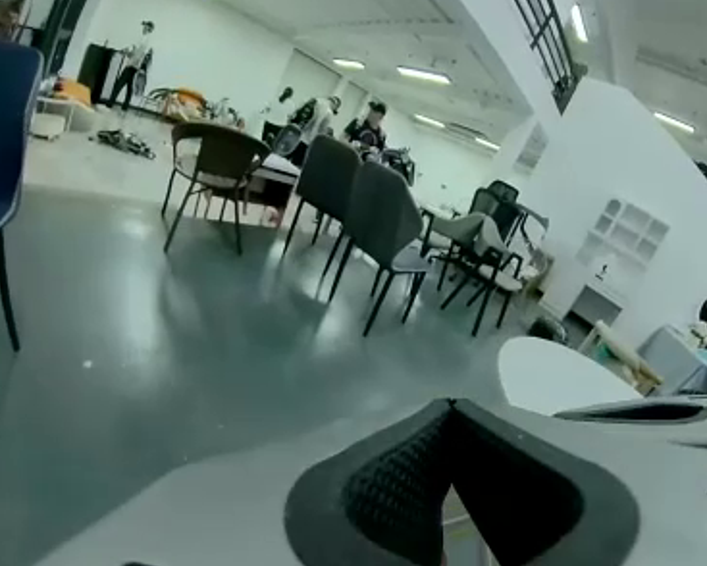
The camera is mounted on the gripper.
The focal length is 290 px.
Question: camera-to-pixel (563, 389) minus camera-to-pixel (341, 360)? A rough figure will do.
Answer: -3 ft

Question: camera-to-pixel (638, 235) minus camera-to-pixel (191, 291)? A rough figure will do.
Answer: 5 ft

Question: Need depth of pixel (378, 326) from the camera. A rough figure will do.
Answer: 6 ft

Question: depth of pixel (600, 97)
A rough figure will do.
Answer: 10 ft

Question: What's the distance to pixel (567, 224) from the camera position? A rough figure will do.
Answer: 12 ft

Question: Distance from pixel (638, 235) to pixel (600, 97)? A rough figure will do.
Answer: 8 ft

